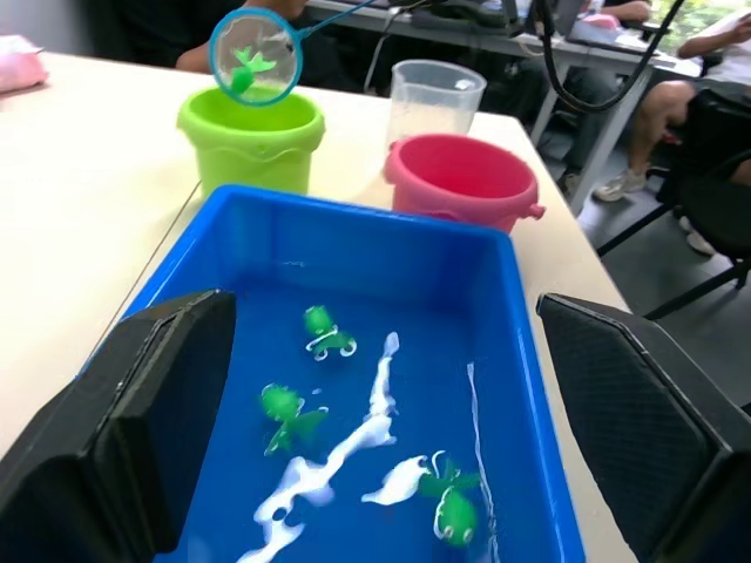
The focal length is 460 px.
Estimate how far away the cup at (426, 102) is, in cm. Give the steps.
Physical size: about 8.7 cm
Edges: (392, 100), (477, 106)
Size in pixels = sqrt((477 - 392)^2 + (106 - 100)^2) = 85 px
Distance from the camera = focal length * physical size / size in pixels = 460 * 8.7 / 85 = 47.1 cm
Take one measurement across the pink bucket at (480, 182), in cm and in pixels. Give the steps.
Physical size: about 10.8 cm
Edges: (385, 165), (537, 193)
Size in pixels = sqrt((537 - 385)^2 + (193 - 165)^2) = 155 px
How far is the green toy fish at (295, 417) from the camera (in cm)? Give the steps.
Physical size: about 2.7 cm
Edges: (274, 419), (326, 415)
Size in pixels = sqrt((326 - 274)^2 + (419 - 415)^2) = 52 px
Distance from the camera = focal length * physical size / size in pixels = 460 * 2.7 / 52 = 23.9 cm
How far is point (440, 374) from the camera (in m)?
0.27
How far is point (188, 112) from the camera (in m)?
0.33
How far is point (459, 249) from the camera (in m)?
0.29
